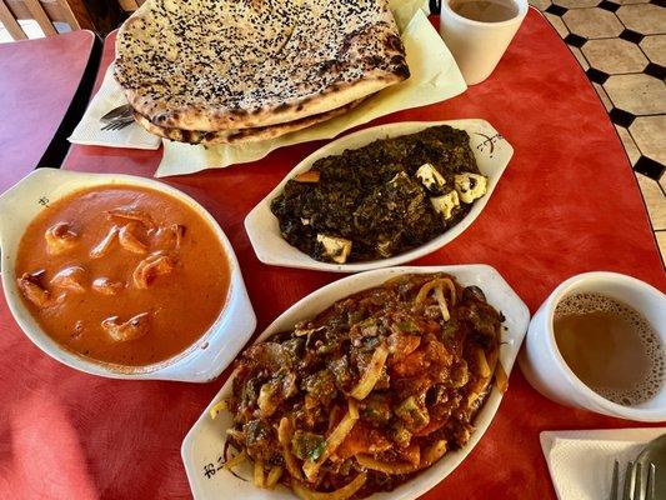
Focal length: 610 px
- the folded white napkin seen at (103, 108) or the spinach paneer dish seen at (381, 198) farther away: the folded white napkin
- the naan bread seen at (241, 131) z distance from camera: 22.3 inches
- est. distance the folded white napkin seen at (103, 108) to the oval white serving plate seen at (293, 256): 11.5 inches
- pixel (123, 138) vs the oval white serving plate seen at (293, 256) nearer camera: the oval white serving plate seen at (293, 256)
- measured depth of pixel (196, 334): 18.7 inches
